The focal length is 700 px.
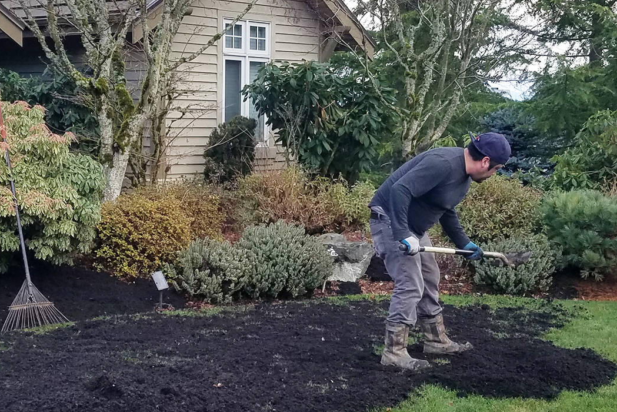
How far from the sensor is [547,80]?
1748cm

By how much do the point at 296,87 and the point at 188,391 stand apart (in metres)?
7.61

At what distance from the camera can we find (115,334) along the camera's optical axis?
5.93 m

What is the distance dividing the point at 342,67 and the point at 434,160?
13.4 m

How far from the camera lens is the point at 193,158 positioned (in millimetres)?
11845

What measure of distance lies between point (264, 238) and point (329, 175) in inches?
182

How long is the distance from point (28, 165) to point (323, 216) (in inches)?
169

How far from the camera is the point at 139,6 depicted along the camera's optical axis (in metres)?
9.23

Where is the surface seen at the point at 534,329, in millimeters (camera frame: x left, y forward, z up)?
(-2099, 6406, -1148)

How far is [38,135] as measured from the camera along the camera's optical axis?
22.8ft

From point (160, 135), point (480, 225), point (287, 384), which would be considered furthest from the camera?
point (160, 135)

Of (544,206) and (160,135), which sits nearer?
(544,206)

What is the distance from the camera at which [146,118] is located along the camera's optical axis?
8.93 metres

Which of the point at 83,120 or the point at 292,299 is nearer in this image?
the point at 292,299

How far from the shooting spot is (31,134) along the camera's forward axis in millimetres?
7064

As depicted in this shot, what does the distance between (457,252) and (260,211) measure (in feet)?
16.2

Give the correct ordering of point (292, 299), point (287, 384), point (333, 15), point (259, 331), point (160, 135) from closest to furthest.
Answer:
point (287, 384) < point (259, 331) < point (292, 299) < point (160, 135) < point (333, 15)

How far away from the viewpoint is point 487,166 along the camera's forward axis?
491 cm

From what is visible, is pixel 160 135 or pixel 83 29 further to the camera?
pixel 160 135

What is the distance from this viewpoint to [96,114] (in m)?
8.91

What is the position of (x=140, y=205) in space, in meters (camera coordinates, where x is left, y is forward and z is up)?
(1.88, 7.83, 0.00)

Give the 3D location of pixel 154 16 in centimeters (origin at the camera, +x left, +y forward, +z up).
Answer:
(226, 1026, 279)

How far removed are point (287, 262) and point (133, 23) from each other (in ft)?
14.7
